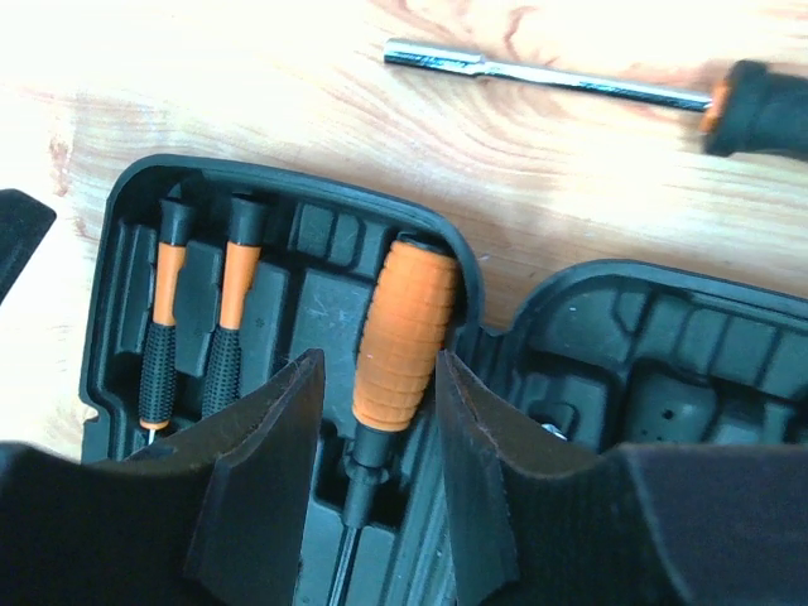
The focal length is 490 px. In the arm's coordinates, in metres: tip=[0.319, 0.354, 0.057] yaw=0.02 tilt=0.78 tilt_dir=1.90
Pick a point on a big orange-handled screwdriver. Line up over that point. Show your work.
Big orange-handled screwdriver: at (413, 296)
Going straight down, the gripper lands at: (386, 359)
Error right in the picture ≈ 0.008 m
Error up in the picture ≈ 0.020 m
Picture right, in the arm's axes = (cos(yaw), sin(yaw)) = (cos(0.02), sin(0.02)) = (1.000, 0.020)
Picture up, in the arm's axes = (-sin(yaw), cos(yaw)) = (-0.020, 1.000)
Move = error right × picture right + error up × picture up = 0.008 × (1.000, 0.020) + 0.020 × (-0.020, 1.000) = (0.008, 0.020) m
Target = tip + move = (0.319, 0.354) + (0.008, 0.020) = (0.327, 0.374) m
Length of the move = √(0.008² + 0.020²) = 0.022 m
Lined up already (within 0.02 m)? 0.022 ≥ 0.02, so no
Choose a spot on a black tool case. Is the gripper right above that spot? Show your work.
Black tool case: at (621, 350)
Going straight down, the gripper lands at: (386, 359)
Error right in the picture ≈ 0.072 m
Error up in the picture ≈ 0.002 m
Picture right, in the arm's axes = (cos(yaw), sin(yaw)) = (cos(0.02), sin(0.02)) = (1.000, 0.020)
Picture up, in the arm's axes = (-sin(yaw), cos(yaw)) = (-0.020, 1.000)
Move = error right × picture right + error up × picture up = 0.072 × (1.000, 0.020) + 0.002 × (-0.020, 1.000) = (0.072, 0.003) m
Target = tip + move = (0.319, 0.354) + (0.072, 0.003) = (0.391, 0.357) m
Length of the move = √(0.072² + 0.003²) = 0.072 m
Lined up (within 0.02 m)? 0.072 ≥ 0.02, so no
